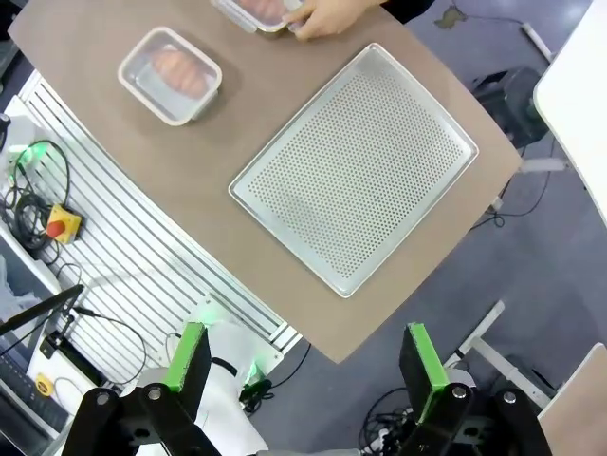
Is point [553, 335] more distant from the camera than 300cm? no
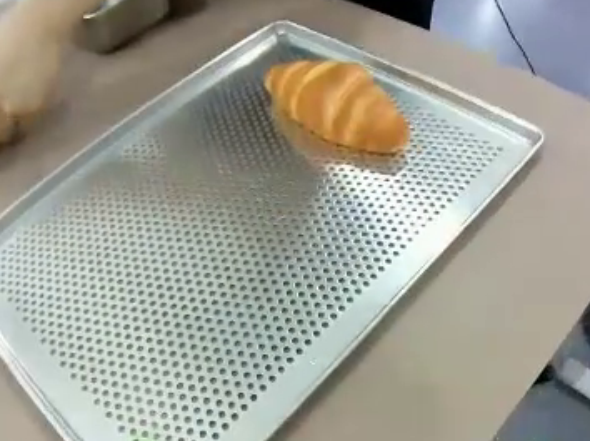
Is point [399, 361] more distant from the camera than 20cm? yes
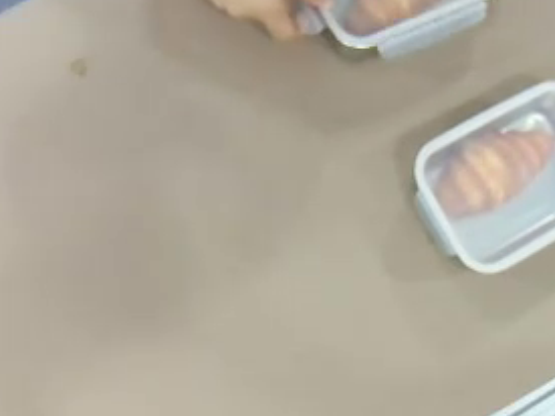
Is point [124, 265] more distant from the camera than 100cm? no
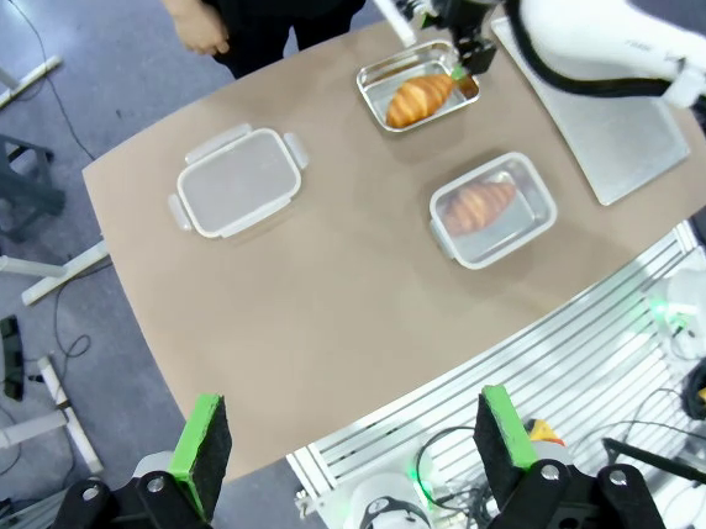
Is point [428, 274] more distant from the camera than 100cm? no
